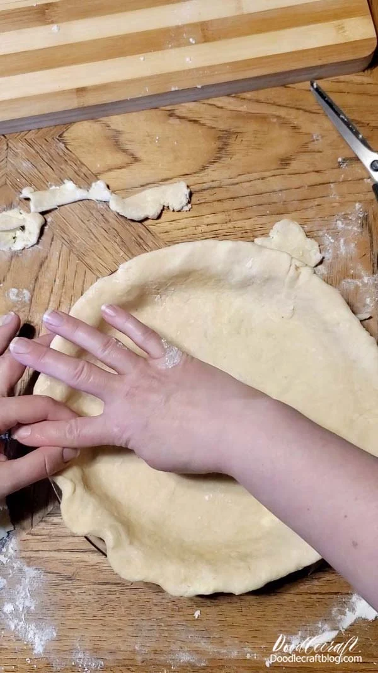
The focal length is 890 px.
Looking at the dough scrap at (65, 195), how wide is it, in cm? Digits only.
2

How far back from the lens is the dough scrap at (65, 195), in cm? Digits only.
69

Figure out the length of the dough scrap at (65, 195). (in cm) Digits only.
7

